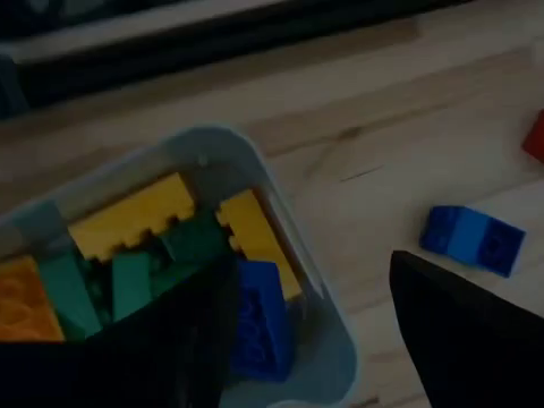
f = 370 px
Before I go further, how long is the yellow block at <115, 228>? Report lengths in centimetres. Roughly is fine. 6 cm
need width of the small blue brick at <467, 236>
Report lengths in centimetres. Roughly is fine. 3 cm
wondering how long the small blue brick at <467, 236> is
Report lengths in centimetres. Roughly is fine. 6 cm
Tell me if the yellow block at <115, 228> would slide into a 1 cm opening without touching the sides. No
